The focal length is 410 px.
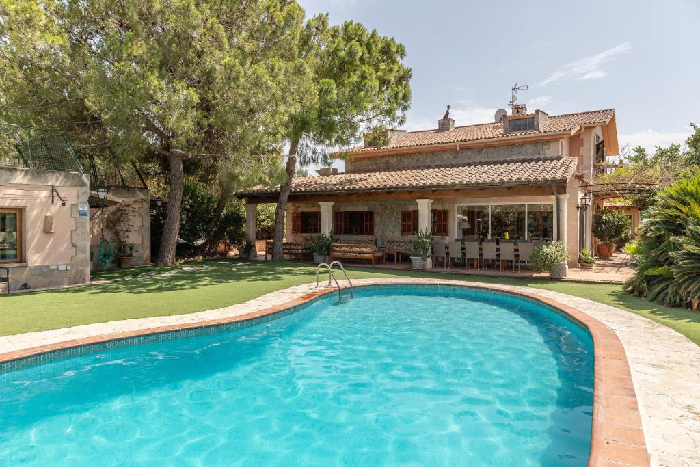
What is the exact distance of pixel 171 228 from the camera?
50.8ft

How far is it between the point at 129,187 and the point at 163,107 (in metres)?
6.02

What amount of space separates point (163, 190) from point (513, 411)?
2218cm

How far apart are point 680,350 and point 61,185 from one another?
545 inches

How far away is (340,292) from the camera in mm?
10688

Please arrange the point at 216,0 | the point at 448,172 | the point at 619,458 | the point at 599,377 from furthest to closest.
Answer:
the point at 448,172, the point at 216,0, the point at 599,377, the point at 619,458

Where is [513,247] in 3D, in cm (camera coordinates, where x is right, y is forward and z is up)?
(556, 1406, -46)

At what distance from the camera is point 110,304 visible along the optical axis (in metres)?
8.64

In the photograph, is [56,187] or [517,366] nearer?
[517,366]

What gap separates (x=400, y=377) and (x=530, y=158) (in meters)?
14.1

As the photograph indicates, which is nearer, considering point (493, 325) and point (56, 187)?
point (493, 325)

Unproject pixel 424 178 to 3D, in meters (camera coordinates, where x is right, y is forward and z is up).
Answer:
(2.90, 16.05, 2.15)

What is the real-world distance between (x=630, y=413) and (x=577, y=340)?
3.61 m

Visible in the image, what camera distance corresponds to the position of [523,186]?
520 inches

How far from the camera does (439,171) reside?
17031 mm

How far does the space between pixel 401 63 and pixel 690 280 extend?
13.4 metres

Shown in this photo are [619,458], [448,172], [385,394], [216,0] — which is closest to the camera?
[619,458]

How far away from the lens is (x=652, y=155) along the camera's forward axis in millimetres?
39625

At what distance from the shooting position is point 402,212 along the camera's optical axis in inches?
717

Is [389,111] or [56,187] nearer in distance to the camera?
[56,187]

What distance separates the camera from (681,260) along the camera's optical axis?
7.95 m

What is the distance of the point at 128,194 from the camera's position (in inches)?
627

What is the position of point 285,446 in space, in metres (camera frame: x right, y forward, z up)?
(-0.65, 4.15, -2.13)
